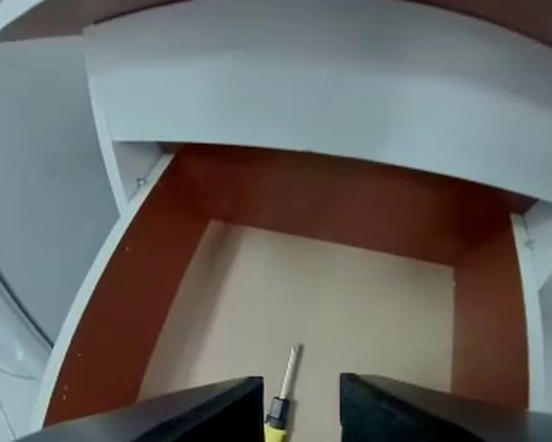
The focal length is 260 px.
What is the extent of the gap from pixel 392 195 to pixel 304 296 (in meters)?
0.12

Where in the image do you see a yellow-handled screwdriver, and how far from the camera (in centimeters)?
(271, 437), 15.3 centimeters

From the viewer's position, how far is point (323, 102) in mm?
124

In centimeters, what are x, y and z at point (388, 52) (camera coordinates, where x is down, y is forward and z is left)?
(-7.6, 10.1, -4.8)

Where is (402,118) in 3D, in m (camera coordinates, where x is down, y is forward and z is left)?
(-0.052, 0.116, -0.060)

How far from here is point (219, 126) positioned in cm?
14.7

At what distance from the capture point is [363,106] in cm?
11.9

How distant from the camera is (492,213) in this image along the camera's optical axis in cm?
17.0

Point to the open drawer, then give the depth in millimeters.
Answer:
(107, 323), 165 millimeters

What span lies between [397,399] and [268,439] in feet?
0.49

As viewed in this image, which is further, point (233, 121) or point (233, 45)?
point (233, 121)

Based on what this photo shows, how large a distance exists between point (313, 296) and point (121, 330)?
0.17m

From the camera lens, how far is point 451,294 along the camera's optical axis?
216 mm

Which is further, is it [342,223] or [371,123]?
[342,223]

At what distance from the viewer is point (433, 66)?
0.319ft

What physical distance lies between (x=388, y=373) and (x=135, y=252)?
228 millimetres

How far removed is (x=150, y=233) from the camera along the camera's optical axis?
0.21 meters

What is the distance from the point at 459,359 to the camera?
0.17 metres
